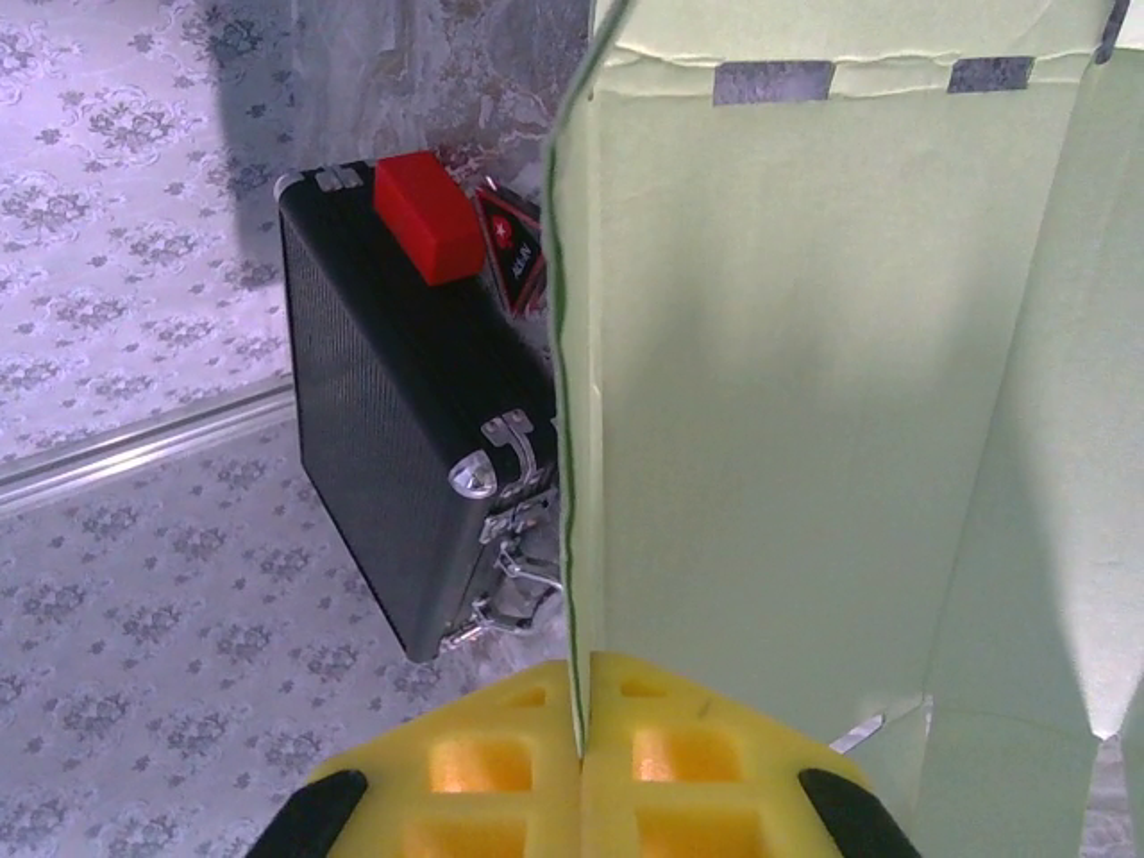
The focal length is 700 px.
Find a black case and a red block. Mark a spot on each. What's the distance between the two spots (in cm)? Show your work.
Black case: at (426, 406), depth ≈ 30.5 cm
Red block: at (422, 206), depth ≈ 32.5 cm
Gap across the image ≈ 9.4 cm
Depth gap = 32.5 − 30.5 = 2.0 cm
Distance = √(gap across the image² + depth gap²) = √(9.4² + 2.0²) = 9.6 cm
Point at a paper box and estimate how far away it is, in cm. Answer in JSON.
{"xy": [844, 231], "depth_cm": 14.0}
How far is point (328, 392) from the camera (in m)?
0.420
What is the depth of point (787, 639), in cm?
17.4
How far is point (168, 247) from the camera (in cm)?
56.4
